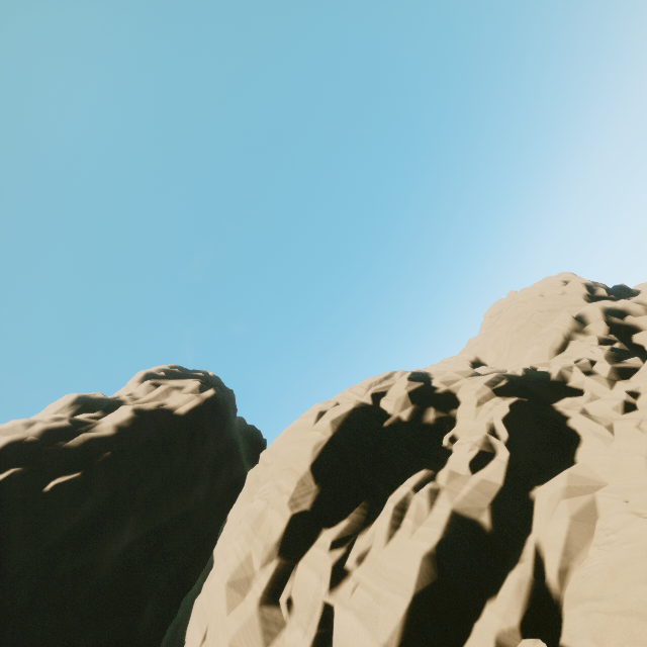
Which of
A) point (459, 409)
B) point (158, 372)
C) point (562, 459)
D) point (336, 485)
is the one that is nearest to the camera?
point (336, 485)

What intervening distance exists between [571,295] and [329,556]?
98.9 feet

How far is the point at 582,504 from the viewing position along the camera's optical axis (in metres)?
10.5

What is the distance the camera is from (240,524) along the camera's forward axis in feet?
46.1

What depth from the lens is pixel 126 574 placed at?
1966 cm

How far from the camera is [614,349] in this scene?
1898cm

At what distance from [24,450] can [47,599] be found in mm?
10185

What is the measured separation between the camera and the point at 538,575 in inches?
345

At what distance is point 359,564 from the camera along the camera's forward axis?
32.8ft

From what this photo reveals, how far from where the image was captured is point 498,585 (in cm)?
870

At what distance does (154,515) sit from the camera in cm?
2241

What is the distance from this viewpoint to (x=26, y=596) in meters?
17.0

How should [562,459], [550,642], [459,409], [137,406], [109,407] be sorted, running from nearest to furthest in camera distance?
[550,642] < [562,459] < [459,409] < [137,406] < [109,407]

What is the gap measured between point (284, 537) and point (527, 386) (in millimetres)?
13803

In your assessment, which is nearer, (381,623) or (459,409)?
(381,623)

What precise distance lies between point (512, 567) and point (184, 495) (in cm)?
2302

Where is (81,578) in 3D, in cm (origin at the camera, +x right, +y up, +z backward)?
(-1362, -1436, -1820)

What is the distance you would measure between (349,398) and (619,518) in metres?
11.5

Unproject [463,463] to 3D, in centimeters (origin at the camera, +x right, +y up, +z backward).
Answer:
(551, -551, -1273)

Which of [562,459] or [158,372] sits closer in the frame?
[562,459]

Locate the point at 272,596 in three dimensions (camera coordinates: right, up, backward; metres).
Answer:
(-1.63, -8.74, -10.34)

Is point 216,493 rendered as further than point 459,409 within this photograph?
Yes

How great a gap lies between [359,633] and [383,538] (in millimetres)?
2483
